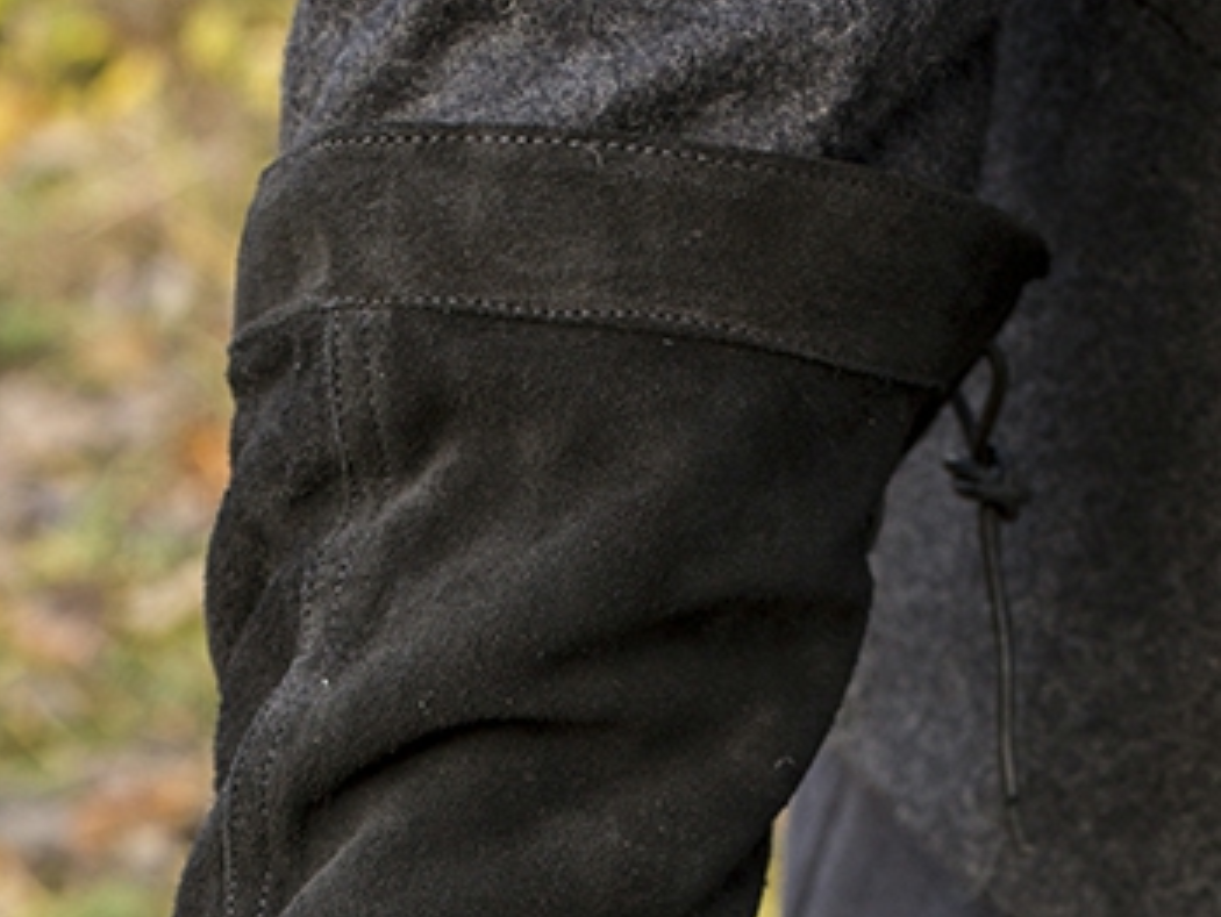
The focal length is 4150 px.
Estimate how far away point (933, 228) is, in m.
0.721
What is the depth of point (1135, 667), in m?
0.815
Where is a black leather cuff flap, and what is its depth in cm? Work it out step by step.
Position in the image: (643, 242)
Edges: (252, 207), (1041, 270)
Apparent span = √((1041 - 252)² + (270 - 207)²) = 792 px
Actual span ≈ 13.6 cm
Depth = focal length · actual span / apparent span = 4150 · 13.6 / 792 = 71.3 cm
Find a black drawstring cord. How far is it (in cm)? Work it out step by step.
Position in the image: (995, 510)
Edges: (985, 350), (1023, 852)
Apparent span = √((1023 - 985)² + (852 - 350)²) = 503 px
Actual span ≈ 9.8 cm
Depth = focal length · actual span / apparent span = 4150 · 9.8 / 503 = 80.9 cm
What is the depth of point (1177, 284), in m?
0.788
